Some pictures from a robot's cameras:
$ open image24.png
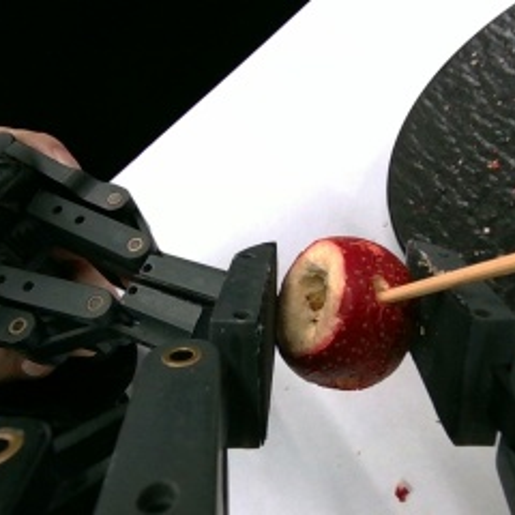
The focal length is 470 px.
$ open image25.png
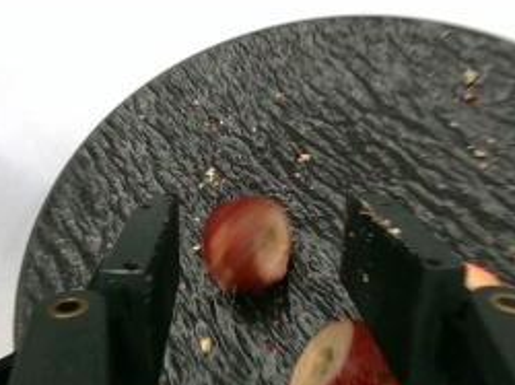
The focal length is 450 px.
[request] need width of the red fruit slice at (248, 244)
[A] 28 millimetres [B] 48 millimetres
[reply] A
